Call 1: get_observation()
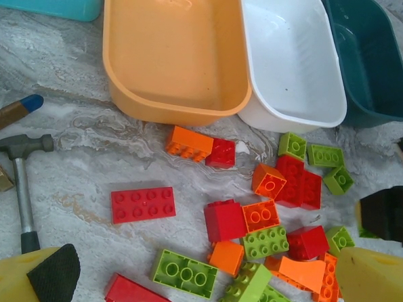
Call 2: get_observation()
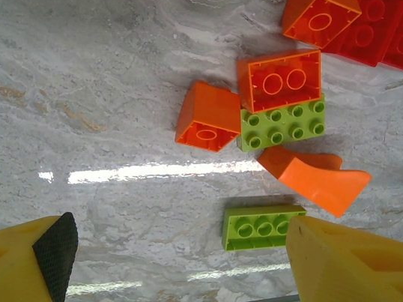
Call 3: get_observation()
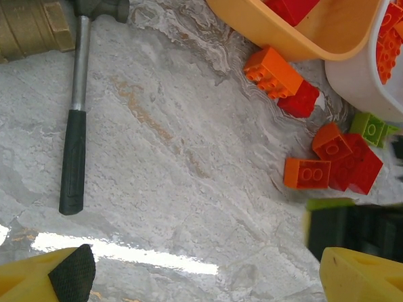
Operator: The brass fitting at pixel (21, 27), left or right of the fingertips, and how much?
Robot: Just about 0.113 meters to the left.
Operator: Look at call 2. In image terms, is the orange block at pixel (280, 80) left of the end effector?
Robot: no
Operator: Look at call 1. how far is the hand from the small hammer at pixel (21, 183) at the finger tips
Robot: Close to 0.220 meters.
